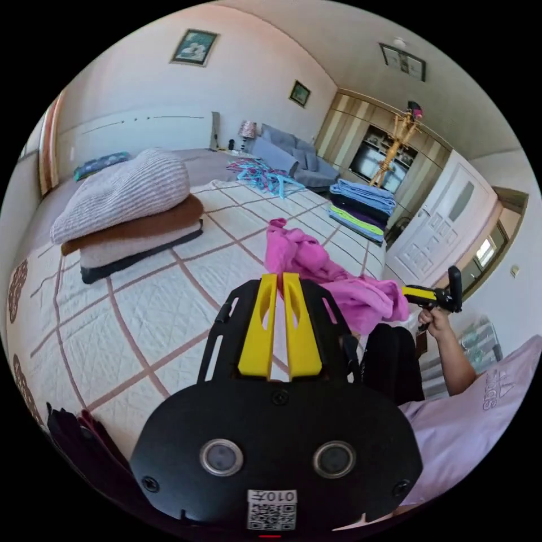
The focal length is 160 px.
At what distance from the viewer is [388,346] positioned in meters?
0.480

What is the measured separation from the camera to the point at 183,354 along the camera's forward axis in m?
0.271

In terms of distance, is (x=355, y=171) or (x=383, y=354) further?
(x=355, y=171)

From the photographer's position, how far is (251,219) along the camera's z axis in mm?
689

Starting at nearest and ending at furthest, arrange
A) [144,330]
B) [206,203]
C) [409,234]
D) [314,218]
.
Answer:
[144,330] < [206,203] < [314,218] < [409,234]

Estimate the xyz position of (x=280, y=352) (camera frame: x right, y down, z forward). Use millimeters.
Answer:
(18, 172, 338)

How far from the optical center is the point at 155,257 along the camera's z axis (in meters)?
0.395

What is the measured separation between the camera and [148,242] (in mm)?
352

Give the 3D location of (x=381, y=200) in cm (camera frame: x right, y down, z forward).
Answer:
(71.4, -49.4, 82.0)

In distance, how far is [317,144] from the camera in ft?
11.801

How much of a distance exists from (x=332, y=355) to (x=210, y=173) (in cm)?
134.6

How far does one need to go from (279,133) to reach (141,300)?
3496 millimetres

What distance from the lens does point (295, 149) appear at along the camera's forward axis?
2.749 metres

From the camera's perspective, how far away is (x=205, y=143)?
170.7 cm

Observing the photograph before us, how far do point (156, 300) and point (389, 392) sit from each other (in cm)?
76.9

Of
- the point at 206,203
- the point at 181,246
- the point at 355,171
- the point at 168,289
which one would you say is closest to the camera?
the point at 168,289

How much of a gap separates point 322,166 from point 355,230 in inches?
144.60

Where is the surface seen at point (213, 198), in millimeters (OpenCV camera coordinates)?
(-310, -403, 730)

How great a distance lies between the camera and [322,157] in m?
3.718

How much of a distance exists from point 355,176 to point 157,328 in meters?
4.997

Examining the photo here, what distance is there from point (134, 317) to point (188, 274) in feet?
0.593

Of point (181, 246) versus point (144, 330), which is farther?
point (181, 246)

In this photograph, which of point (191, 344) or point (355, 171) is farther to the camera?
point (355, 171)
